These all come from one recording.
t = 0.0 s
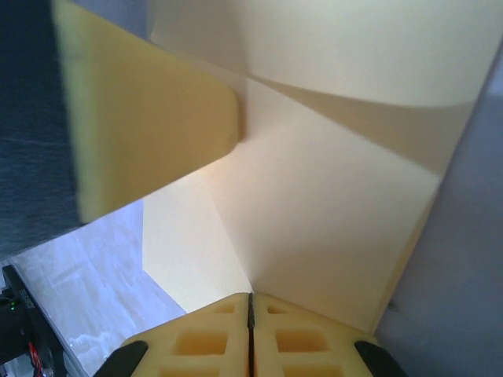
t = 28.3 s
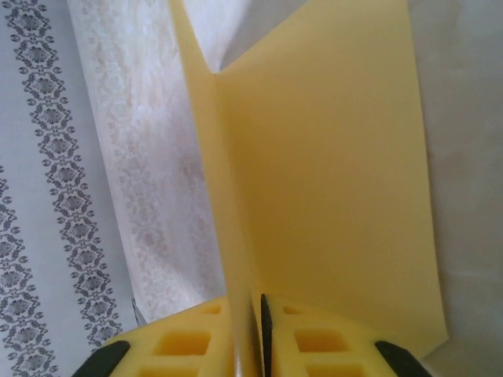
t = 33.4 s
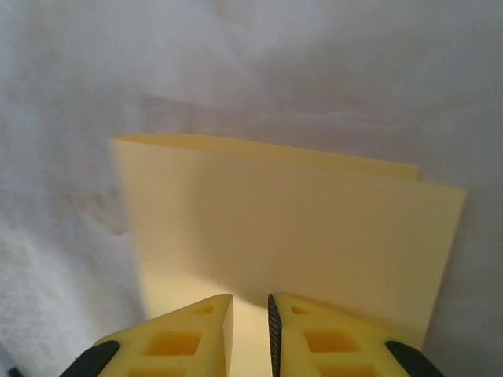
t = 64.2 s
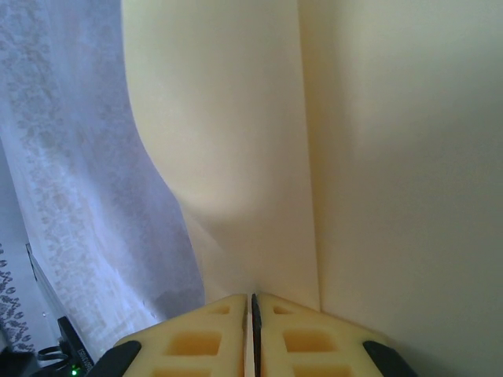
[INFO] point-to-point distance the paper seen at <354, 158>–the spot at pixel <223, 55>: 5 cm
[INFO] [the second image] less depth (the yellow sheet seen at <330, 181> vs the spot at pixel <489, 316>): the spot at pixel <489, 316>
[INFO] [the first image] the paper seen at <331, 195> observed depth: 7 cm
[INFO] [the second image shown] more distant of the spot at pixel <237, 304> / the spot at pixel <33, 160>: the spot at pixel <33, 160>
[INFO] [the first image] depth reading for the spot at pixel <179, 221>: 11 cm
